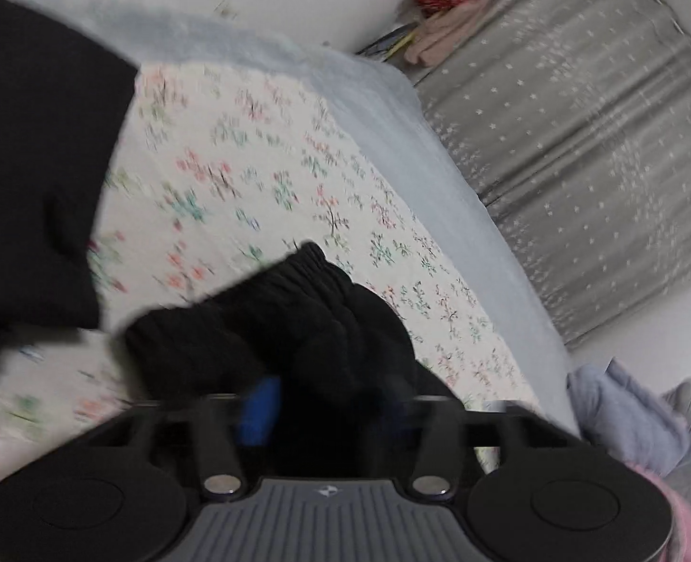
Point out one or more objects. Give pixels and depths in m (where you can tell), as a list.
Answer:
- floral mat (253, 174): 0.297 m
- black pants (263, 327)
- grey starred curtain (575, 140): 1.645 m

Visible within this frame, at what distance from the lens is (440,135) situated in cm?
199.4

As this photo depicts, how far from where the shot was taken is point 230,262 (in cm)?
23.3

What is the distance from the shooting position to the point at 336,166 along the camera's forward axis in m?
0.420

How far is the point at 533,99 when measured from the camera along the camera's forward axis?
1682 mm

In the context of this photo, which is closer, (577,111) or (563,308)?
(577,111)

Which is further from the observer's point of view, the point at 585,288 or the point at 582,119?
the point at 585,288

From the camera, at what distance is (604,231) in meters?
1.767

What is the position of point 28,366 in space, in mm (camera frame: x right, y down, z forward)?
(-143, 36, 109)

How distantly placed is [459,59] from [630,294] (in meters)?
1.838

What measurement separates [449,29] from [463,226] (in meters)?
1.660

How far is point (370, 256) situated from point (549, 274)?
208.3 centimetres

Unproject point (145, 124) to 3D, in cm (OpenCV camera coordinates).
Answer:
(-15.6, -12.6, 22.9)

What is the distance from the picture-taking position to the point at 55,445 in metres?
0.103

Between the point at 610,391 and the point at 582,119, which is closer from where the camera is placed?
the point at 610,391

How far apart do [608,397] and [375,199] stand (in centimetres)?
101.2

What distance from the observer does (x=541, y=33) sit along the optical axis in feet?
4.906

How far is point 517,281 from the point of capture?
1000 millimetres
